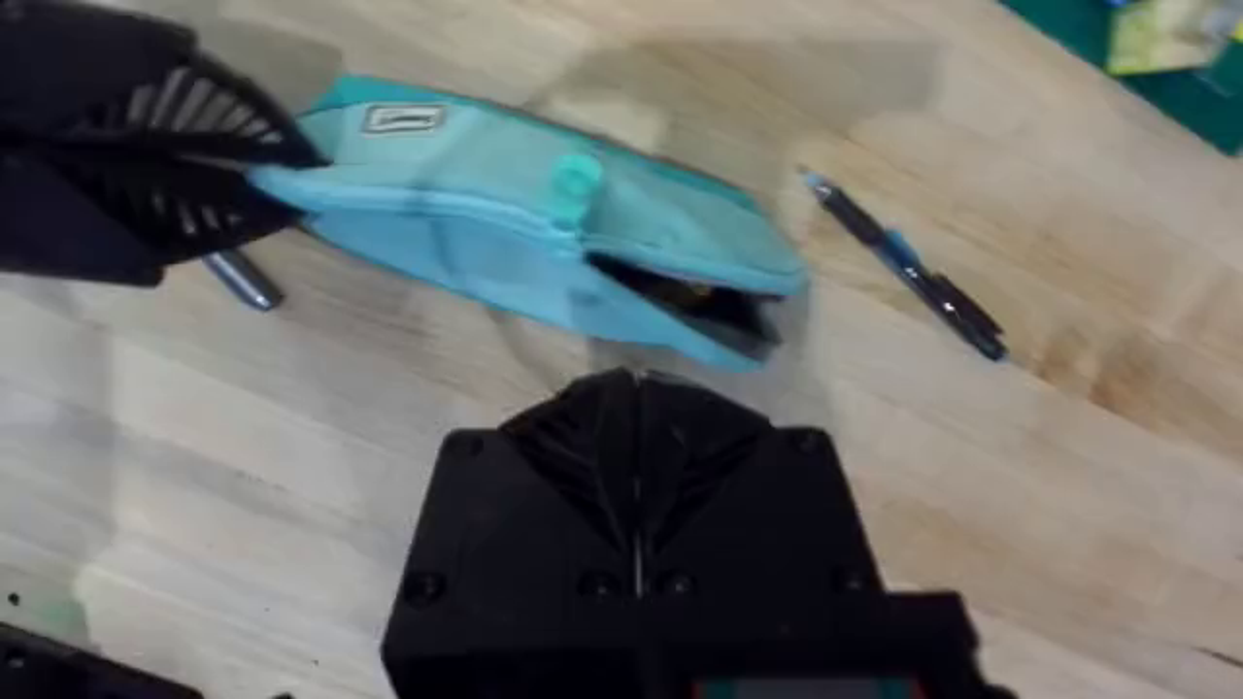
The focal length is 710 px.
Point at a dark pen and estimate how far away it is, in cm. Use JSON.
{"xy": [952, 303], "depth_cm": 35.7}
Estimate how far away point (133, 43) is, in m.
0.216
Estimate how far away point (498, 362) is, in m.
0.371
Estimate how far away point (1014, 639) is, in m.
0.420
